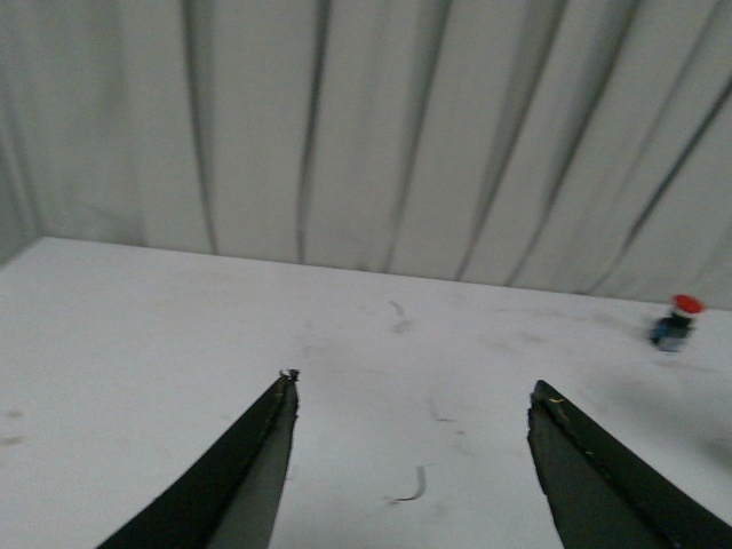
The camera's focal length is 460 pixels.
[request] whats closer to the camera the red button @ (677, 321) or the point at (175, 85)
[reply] the point at (175, 85)
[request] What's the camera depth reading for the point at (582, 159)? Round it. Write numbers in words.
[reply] fifty-six centimetres
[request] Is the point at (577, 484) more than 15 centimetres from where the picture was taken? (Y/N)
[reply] N
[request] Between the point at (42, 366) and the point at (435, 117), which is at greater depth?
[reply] the point at (435, 117)
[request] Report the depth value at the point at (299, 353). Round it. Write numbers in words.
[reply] fifty-two centimetres
